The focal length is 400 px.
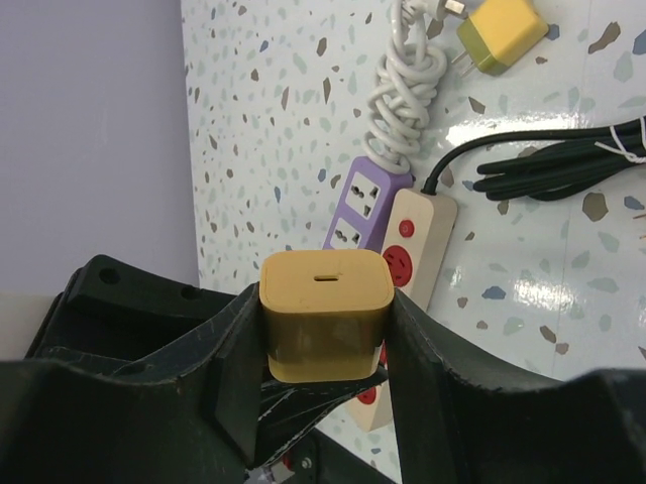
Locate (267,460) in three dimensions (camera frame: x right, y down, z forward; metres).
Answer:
(-0.028, 0.093, 0.173)

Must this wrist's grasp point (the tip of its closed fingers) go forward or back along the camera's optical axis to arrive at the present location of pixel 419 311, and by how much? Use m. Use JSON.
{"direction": "back", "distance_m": 0.034}

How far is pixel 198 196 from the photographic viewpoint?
0.684 meters

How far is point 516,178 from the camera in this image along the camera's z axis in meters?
0.248

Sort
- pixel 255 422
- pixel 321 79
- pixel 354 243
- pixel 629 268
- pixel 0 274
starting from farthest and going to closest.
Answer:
pixel 0 274 → pixel 321 79 → pixel 354 243 → pixel 629 268 → pixel 255 422

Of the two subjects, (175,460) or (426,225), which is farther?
(426,225)

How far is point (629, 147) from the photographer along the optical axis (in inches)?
8.34

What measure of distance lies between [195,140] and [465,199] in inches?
19.56

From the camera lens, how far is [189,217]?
0.753 m

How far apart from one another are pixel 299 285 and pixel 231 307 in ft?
0.072

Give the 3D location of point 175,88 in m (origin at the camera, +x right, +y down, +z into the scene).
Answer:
(-0.278, -0.286, 0.703)

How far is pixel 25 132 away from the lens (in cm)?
57.0

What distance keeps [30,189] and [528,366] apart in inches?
26.94

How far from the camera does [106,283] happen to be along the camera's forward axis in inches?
6.07

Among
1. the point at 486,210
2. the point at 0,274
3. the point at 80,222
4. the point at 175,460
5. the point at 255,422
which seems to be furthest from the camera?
the point at 80,222

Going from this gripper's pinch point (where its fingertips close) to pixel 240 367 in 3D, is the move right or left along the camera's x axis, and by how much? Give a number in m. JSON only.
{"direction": "left", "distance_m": 0.021}

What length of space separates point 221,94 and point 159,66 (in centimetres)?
19.1

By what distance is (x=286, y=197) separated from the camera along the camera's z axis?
50.1cm

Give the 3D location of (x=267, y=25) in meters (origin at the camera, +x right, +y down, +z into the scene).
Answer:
(-0.077, -0.272, 0.482)

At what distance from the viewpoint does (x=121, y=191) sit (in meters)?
0.668

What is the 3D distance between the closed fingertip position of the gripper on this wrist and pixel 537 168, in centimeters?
17.2

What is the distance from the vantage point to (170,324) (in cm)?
16.1

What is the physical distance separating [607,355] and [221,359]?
28.3 centimetres

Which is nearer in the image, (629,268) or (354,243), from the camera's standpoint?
(629,268)

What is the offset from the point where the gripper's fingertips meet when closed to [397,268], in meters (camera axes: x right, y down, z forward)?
(0.059, 0.000, 0.195)

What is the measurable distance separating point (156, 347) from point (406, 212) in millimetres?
227
